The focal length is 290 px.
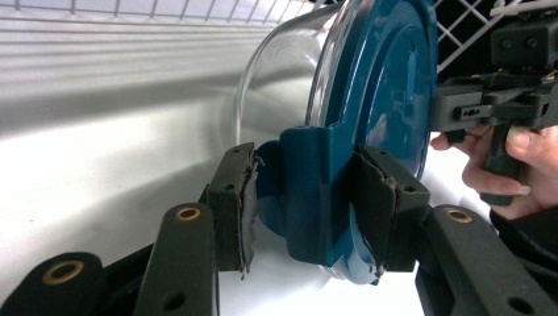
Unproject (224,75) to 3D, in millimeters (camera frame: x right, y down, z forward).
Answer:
(-43, -64, 222)

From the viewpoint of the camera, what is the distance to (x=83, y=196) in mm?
122

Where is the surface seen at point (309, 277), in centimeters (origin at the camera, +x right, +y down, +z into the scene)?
(1.9, 7.3, 17.5)

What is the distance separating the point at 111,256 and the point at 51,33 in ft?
0.437

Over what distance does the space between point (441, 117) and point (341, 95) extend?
0.135 metres

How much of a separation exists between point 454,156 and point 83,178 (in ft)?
1.502

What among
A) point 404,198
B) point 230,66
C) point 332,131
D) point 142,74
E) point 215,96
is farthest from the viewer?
point 230,66

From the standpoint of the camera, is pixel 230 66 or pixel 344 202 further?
pixel 230 66

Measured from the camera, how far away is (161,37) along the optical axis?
8.18 inches

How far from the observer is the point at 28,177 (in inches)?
4.54

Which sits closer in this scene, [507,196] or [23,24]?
[23,24]

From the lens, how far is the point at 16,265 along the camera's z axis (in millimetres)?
99

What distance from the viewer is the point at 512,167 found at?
0.763 feet

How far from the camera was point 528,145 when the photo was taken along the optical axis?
0.207 m

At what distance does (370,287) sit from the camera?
0.196 metres

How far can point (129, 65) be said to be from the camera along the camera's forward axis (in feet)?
0.580

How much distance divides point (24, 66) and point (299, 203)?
153 millimetres

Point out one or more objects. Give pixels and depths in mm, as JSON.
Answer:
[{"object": "dark blue lid", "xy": [369, 99], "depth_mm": 104}]
